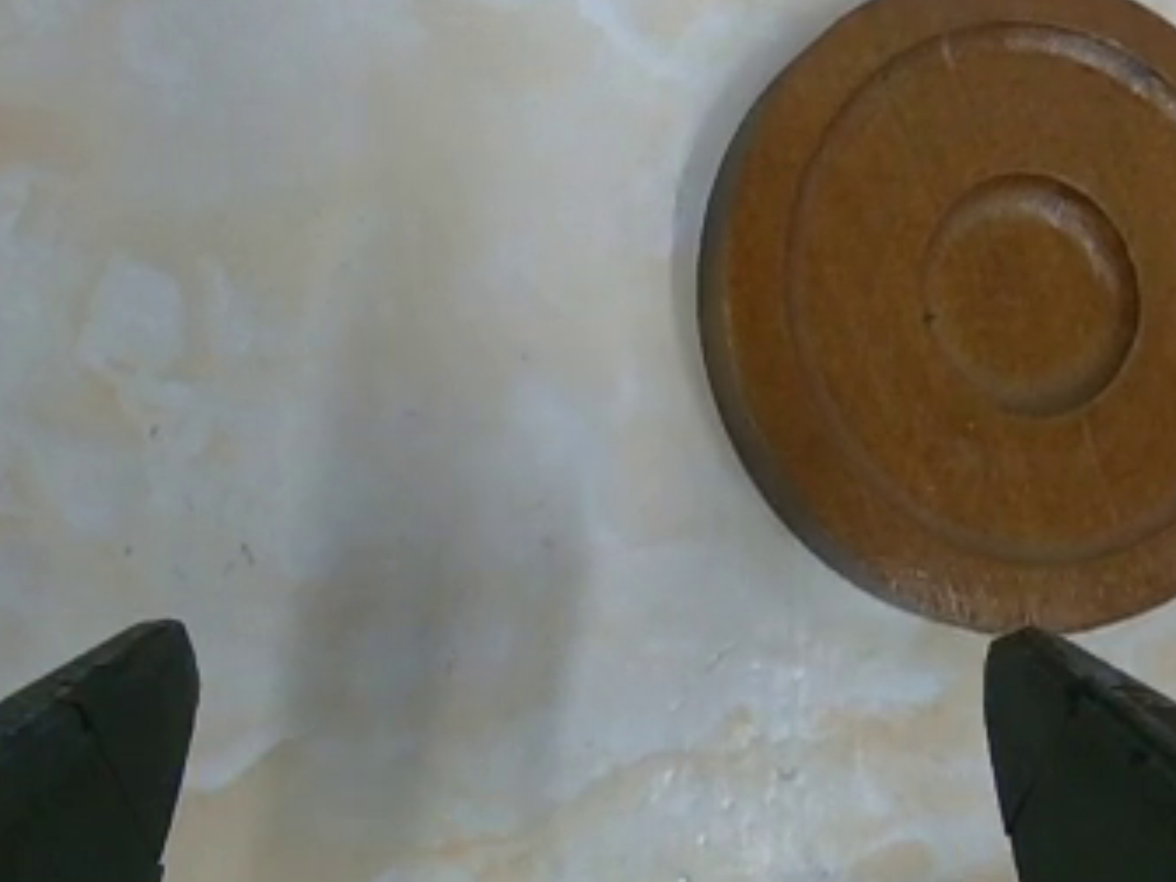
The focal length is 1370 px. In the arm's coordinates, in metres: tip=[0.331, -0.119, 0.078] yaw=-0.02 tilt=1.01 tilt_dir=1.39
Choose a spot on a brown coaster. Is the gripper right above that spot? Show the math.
Brown coaster: pixel (1009, 302)
Where the gripper would land: (501, 660)
Offset right in the picture ≈ 0.084 m
Offset up in the picture ≈ 0.059 m
Picture right, in the arm's axes = (cos(yaw), sin(yaw)) = (cos(-0.02), sin(-0.02)) = (1.000, -0.020)
Picture up, in the arm's axes = (-sin(yaw), cos(yaw)) = (0.020, 1.000)
Move = offset right × picture right + offset up × picture up = 0.084 × (1.000, -0.020) + 0.059 × (0.020, 1.000) = (0.085, 0.057) m
Goal = tip + move = (0.331, -0.119) + (0.085, 0.057) = (0.416, -0.062) m
Length of the move = √(0.085² + 0.057²) = 0.102 m
Lined up (within 0.02 m)? 0.102 ≥ 0.02, so no
